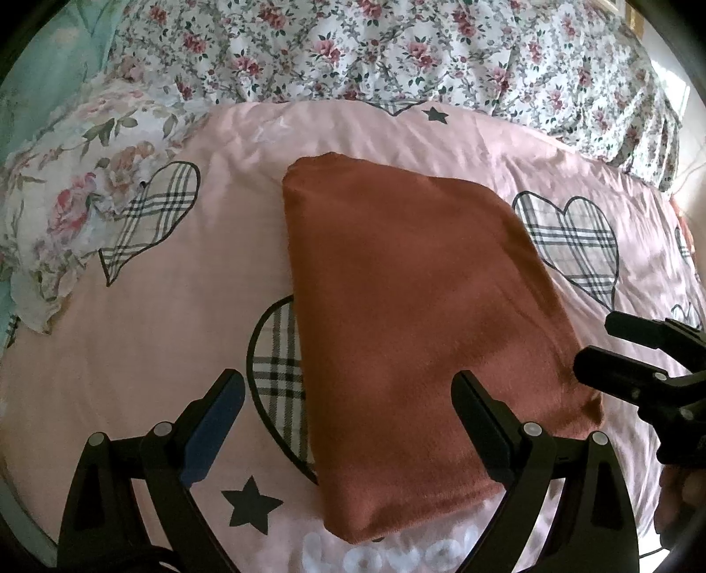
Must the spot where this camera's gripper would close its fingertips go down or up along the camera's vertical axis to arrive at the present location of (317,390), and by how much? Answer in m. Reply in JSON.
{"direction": "down", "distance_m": 0.022}

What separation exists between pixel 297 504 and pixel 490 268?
0.775ft

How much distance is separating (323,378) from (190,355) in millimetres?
123

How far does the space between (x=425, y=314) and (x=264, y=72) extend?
44.4 centimetres

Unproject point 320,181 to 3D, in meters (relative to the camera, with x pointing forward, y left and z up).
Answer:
(0.234, 0.025, 0.105)

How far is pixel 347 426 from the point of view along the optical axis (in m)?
0.146

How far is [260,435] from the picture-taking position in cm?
17.2

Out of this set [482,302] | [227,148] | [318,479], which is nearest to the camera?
[318,479]

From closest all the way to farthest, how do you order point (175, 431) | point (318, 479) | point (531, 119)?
point (175, 431) → point (318, 479) → point (531, 119)

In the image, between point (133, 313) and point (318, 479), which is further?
point (133, 313)

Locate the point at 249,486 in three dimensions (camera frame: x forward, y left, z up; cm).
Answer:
(15.0, 7.0, -13.7)

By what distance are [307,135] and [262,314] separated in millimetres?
248

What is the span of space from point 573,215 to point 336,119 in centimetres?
37.8

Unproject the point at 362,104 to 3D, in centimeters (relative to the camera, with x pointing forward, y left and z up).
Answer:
(34.5, -2.3, 29.7)

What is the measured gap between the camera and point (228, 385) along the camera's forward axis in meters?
0.088

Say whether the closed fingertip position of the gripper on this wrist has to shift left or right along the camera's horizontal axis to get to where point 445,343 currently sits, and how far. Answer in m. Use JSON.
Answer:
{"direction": "right", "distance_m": 0.066}

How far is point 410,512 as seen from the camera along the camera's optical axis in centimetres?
12.7

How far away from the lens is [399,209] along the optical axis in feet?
0.739

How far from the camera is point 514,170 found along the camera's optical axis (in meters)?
0.319

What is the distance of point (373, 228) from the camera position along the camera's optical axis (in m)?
0.211

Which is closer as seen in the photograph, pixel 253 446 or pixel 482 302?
pixel 253 446

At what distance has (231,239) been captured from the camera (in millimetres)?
255

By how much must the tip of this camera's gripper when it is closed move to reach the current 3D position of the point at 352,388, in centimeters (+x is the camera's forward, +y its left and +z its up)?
(2.5, -0.3, -2.0)

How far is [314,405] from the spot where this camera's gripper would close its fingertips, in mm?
43

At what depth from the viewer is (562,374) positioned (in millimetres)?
162

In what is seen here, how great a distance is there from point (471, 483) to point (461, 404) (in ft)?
0.313

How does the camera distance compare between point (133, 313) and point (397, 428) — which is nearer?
point (397, 428)
